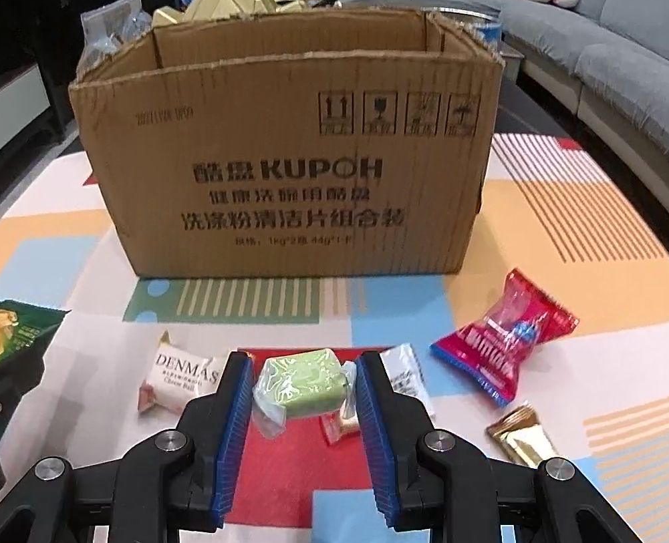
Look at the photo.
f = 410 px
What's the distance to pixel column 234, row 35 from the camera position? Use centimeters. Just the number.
28.2
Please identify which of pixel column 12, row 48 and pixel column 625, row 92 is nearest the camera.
pixel column 625, row 92
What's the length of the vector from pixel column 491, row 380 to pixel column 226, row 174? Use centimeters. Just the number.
18.2
